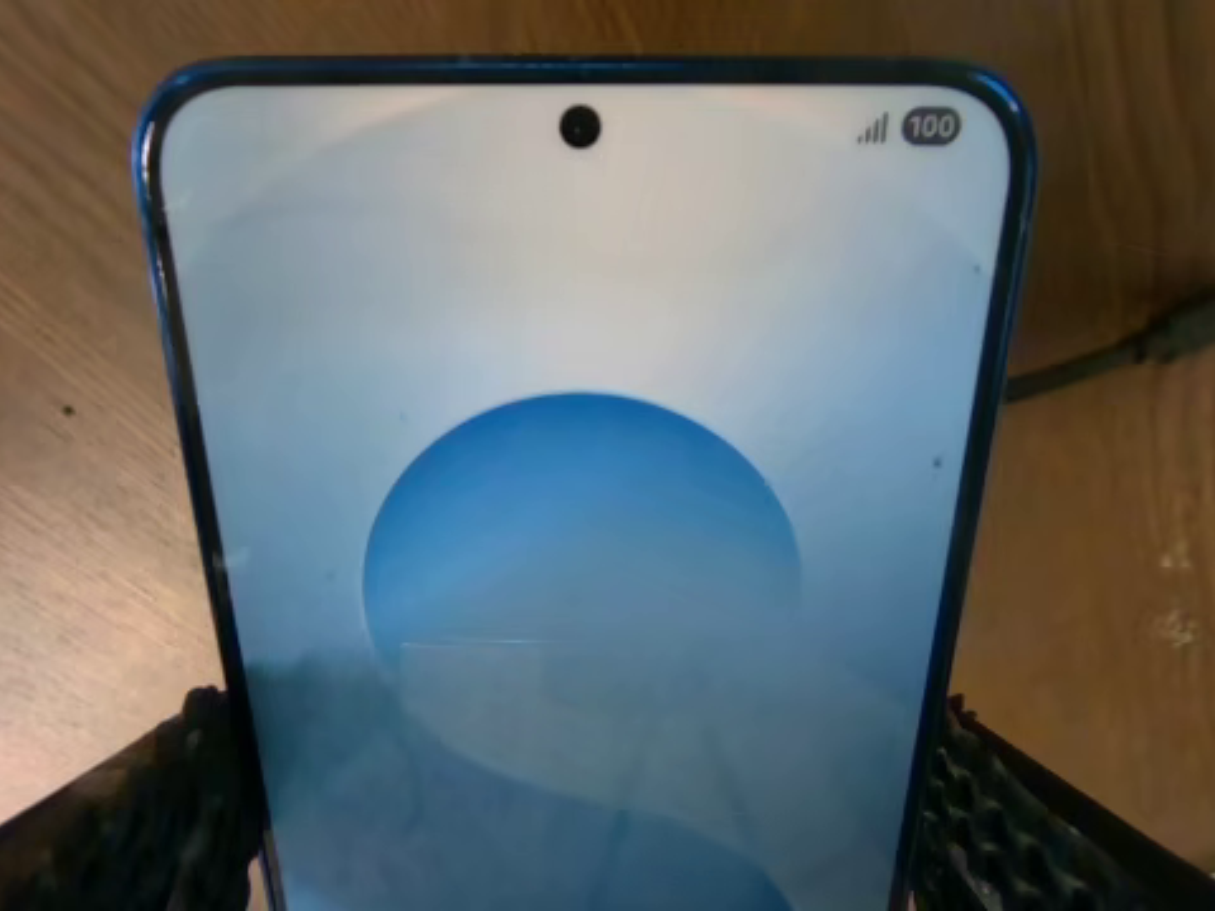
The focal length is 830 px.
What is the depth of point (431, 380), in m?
0.074
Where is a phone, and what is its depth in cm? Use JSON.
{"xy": [588, 299], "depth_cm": 7.2}
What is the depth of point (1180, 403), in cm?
19.0
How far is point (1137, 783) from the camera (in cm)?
31.6
